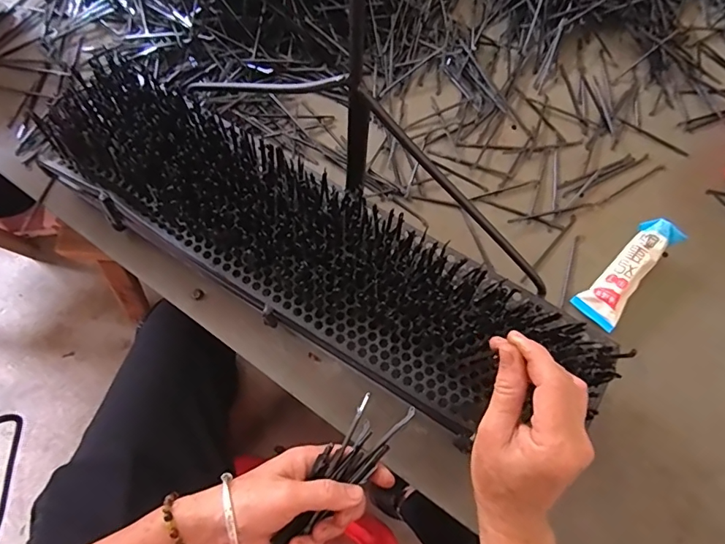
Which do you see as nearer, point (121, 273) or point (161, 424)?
point (161, 424)

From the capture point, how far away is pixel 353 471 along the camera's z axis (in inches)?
14.88

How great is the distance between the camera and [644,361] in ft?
1.67

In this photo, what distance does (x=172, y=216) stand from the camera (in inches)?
18.67

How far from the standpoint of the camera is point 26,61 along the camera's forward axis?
0.63 m

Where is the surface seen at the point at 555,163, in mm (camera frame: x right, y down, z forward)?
(237, -134, 586)

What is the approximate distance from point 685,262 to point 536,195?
18.3cm

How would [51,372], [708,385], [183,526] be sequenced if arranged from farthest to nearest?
1. [51,372]
2. [708,385]
3. [183,526]

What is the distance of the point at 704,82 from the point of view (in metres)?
0.64

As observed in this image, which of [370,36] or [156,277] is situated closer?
[156,277]

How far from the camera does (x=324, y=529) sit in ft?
1.16

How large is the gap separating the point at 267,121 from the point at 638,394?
535mm

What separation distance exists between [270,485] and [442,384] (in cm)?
16.5

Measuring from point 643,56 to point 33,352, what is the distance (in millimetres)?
1293

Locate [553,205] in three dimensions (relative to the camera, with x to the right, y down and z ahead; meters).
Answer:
(0.228, -0.079, 0.566)

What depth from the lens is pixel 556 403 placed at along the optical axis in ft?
0.93

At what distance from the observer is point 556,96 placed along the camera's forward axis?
0.62 m

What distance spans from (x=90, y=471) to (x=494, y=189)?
0.54 m

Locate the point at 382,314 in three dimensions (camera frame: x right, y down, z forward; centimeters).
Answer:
(1.8, 4.0, 43.4)

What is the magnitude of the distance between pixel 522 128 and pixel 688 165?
212 mm

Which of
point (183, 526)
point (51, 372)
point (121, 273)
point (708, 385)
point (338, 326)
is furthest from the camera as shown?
point (51, 372)

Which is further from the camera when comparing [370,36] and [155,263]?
[370,36]

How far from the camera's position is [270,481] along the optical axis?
1.144 feet
